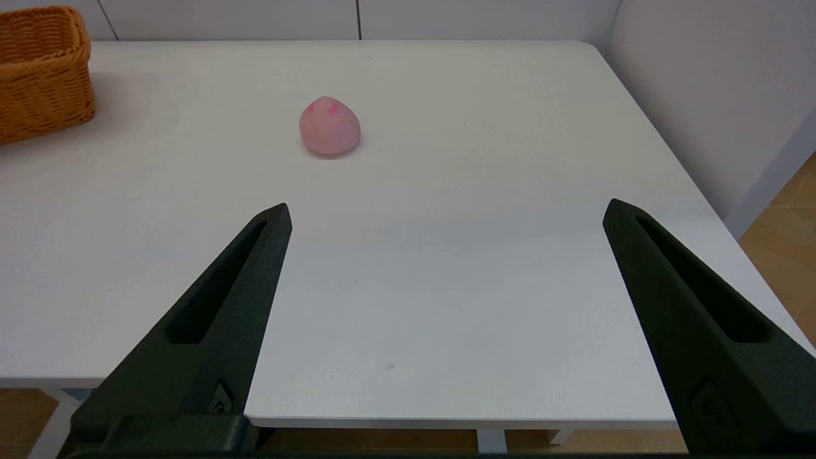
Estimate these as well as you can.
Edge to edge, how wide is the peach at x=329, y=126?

2.4 inches

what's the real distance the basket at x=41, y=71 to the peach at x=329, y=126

12.2 inches

